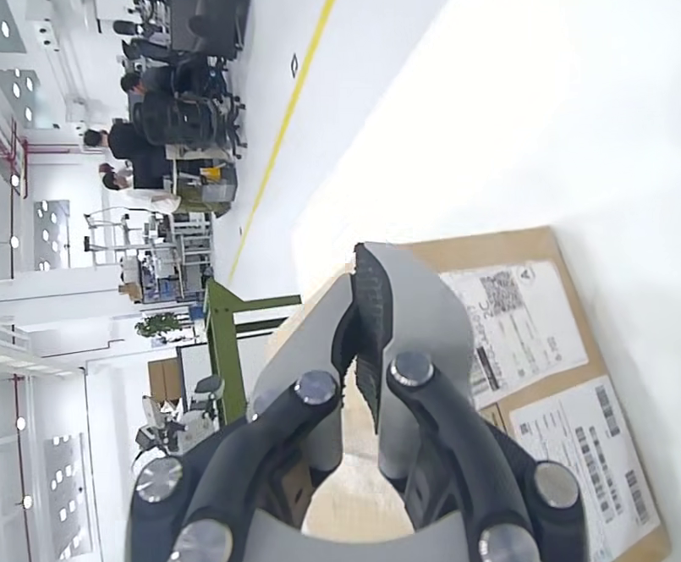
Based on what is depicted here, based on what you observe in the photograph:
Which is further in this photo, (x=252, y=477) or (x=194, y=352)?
(x=194, y=352)

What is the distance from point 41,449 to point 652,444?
26.893 ft

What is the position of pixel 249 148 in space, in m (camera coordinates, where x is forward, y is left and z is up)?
(3.648, 0.836, 1.188)

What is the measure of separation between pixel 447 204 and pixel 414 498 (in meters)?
0.348

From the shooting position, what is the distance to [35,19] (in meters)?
5.297

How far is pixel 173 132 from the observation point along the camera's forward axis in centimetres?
363.3

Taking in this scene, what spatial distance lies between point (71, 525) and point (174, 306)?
11.834 ft

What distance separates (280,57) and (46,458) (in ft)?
22.808

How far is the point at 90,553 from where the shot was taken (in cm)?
598.0

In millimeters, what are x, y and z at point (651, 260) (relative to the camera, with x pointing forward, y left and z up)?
(227, -190, 12)

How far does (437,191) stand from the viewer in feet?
1.343

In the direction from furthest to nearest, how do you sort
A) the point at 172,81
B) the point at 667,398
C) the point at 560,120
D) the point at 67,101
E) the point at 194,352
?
the point at 67,101 → the point at 172,81 → the point at 194,352 → the point at 560,120 → the point at 667,398

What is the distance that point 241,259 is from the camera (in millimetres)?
4427

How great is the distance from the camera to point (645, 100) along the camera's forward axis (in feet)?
0.699

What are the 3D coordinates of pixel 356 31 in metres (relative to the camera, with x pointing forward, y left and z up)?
(1.769, -0.059, 1.126)

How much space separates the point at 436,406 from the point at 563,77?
0.280m

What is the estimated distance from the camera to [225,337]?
101.6 cm

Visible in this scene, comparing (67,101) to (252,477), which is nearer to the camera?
(252,477)

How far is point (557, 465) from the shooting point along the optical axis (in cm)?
6.9

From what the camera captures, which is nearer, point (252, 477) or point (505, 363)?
point (252, 477)

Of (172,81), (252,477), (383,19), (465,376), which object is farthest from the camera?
(172,81)

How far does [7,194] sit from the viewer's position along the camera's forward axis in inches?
264.64

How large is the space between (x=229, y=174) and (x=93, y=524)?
5709 millimetres
